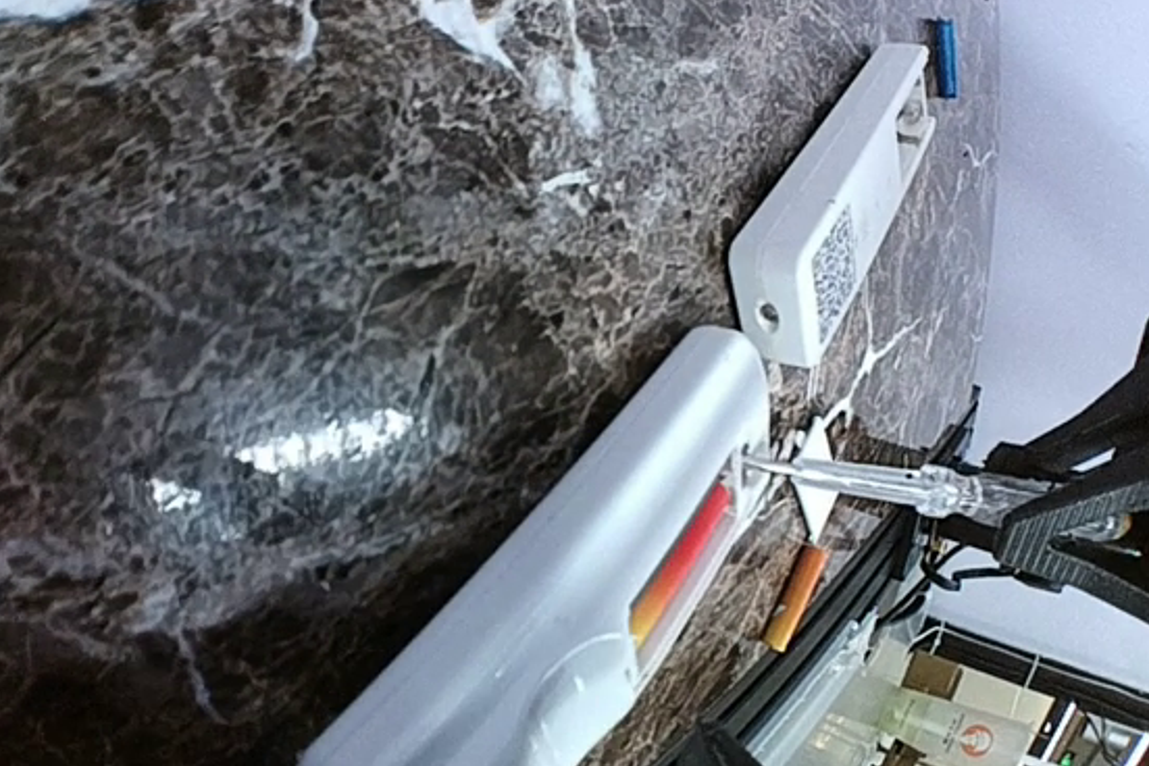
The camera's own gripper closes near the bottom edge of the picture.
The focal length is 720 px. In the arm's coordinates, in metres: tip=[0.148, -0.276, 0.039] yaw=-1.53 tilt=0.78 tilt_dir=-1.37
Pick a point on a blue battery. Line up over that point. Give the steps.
Blue battery: pixel (946, 44)
Going straight down, the gripper lands at: (494, 764)
Gap right in the image ≈ 0.347 m
Gap up in the image ≈ 0.155 m
Image right, in the arm's axes = (cos(yaw), sin(yaw)) = (cos(-1.53), sin(-1.53)) = (0.041, -0.999)
Image up, in the arm's axes = (-sin(yaw), cos(yaw)) = (0.999, 0.041)
Move = gap right * image right + gap up * image up = 0.347 * (0.041, -0.999) + 0.155 * (0.999, 0.041) = (0.169, -0.340) m
New position = tip + move = (0.148, -0.276) + (0.169, -0.340) = (0.317, -0.616) m
Length of the move = sqrt(0.169^2 + (-0.340)^2) = 0.380 m
Lined up before the move (within 0.02 m)? 0.380 >= 0.02, so no
